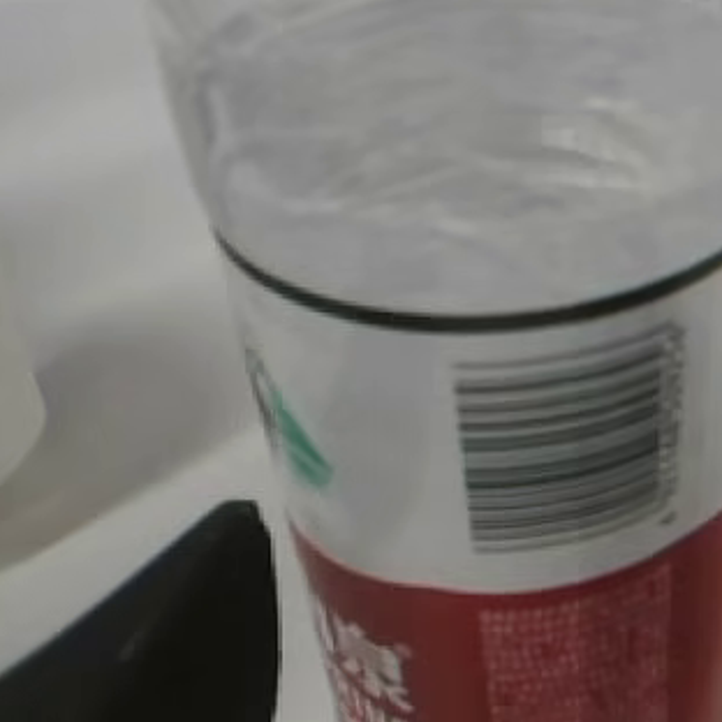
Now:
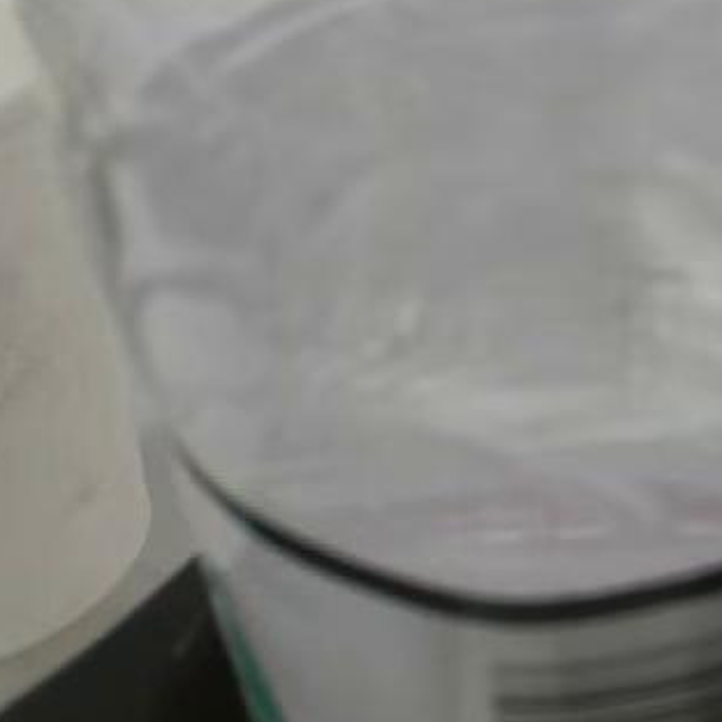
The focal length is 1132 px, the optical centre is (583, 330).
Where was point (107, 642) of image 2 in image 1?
on the gripper
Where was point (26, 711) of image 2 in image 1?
on the gripper
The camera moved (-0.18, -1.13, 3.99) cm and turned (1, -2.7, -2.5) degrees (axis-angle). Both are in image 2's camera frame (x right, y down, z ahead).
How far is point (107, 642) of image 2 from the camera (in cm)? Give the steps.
In image 1: it moves with the camera, so can't triangulate
Depth ≈ 8.9 cm
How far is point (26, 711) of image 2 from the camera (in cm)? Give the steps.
In image 1: it moves with the camera, so can't triangulate
Depth ≈ 8.0 cm
